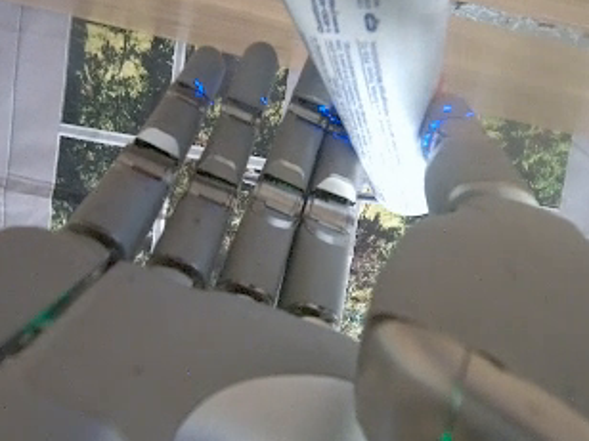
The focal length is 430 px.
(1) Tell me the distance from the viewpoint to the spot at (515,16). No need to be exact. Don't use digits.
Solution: Nineteen centimetres
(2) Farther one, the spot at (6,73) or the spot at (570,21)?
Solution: The spot at (6,73)
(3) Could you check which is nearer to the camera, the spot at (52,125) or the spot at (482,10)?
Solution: The spot at (482,10)
